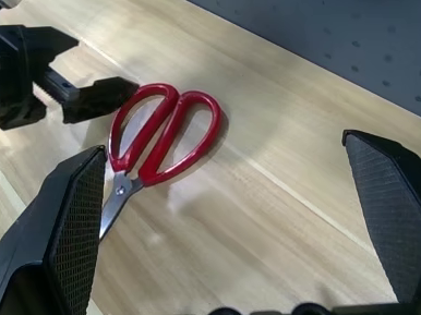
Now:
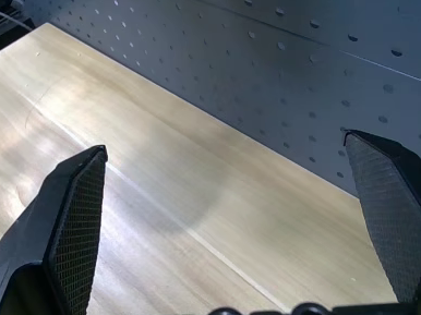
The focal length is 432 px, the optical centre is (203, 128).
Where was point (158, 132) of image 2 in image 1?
[210, 60]
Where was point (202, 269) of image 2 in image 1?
[265, 200]
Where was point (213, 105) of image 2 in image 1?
[270, 28]
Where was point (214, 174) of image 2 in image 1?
[273, 102]
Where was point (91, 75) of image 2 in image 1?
[135, 4]
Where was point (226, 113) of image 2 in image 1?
[285, 37]
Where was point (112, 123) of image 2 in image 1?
[161, 52]
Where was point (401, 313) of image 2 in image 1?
on the gripper
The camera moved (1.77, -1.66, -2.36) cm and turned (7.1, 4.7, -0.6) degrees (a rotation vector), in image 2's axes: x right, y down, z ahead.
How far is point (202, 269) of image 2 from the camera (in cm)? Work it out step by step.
In image 1: (265, 200)
Lens distortion: small
With the camera's turn undone = (265, 200) rotated by (-7.1, -4.7, 0.6) degrees = (229, 256)
Disparity in x = 229 − 202 = 27 px
Pixels from centre = 229 − 203 = 26 px
Depth = (focal length × move right − pixels from centre × move ahead) / disparity = (432 × 1.77 − 26 × (-2.36)) / 27 = (764.64 − (-61.36)) / 27 = 826 / 27 = 30.6 cm
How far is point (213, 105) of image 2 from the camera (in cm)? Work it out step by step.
In image 1: (270, 28)
Lens distortion: small
With the camera's turn undone = (270, 28) rotated by (-7.1, -4.7, 0.6) degrees = (234, 84)
Disparity in x = 234 − 213 = 21 px
Pixels from centre = 234 − 203 = 31 px
Depth = (focal length × move right − pixels from centre × move ahead) / disparity = (432 × 1.77 − 31 × (-2.36)) / 21 = (764.64 − (-73.16)) / 21 = 837.8 / 21 = 39.9 cm
